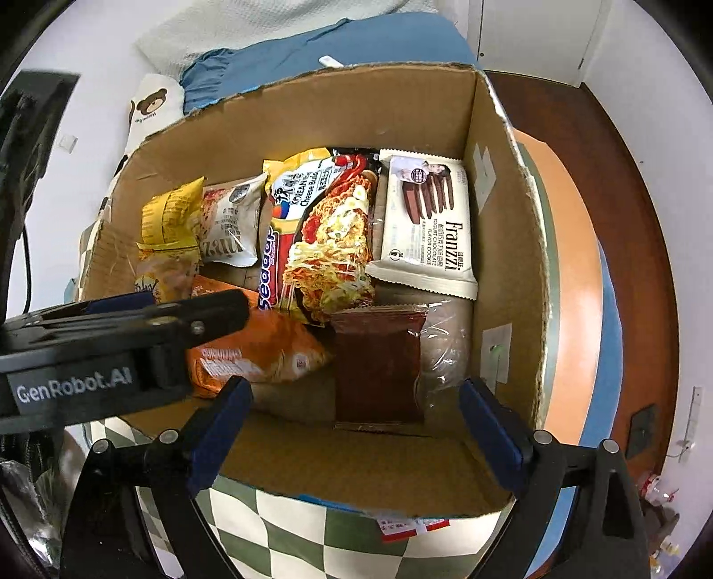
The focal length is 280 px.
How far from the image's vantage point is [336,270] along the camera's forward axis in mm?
180

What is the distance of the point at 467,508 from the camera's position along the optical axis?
0.08 meters

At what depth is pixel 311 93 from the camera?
157mm

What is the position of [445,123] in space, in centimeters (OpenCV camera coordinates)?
(7.2, -13.8, 17.2)

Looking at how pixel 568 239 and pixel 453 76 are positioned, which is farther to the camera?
pixel 568 239

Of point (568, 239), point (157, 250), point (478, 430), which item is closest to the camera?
point (478, 430)

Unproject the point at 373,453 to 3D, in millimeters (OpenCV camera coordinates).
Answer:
(12, 87, 141)

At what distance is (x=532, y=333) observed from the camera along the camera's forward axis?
95 millimetres

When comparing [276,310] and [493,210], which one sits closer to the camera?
[493,210]

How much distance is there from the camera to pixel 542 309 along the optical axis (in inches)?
3.53

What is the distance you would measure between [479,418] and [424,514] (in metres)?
0.04

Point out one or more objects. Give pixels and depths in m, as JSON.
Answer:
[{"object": "checked cloth", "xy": [290, 535], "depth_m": 0.200}, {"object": "dark red packet", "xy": [379, 370], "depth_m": 0.173}]

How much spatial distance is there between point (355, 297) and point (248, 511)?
0.844 ft

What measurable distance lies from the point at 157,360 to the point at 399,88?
205mm

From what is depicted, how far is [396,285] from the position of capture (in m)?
0.19

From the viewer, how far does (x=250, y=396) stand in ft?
0.35

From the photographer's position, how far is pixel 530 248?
0.10 meters

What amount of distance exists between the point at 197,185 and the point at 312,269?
147 millimetres
